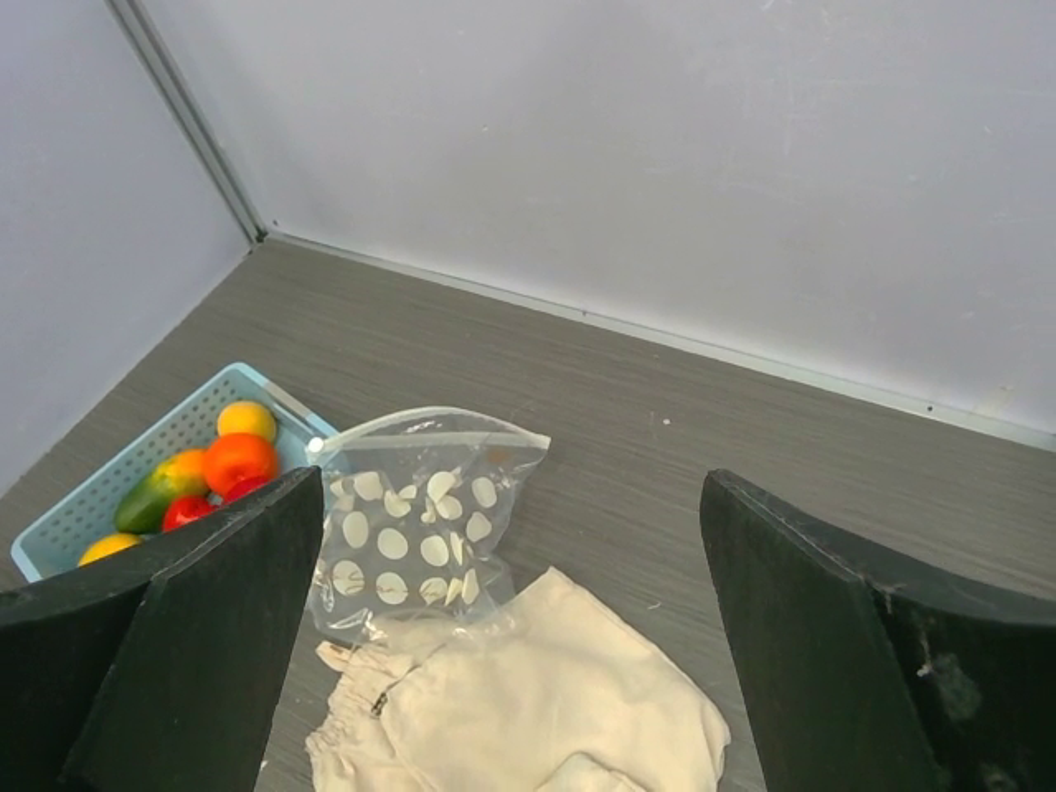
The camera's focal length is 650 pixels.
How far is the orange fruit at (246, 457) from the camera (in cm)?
67.7
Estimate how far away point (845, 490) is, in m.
0.646
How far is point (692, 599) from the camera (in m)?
0.603
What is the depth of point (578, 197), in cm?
72.1
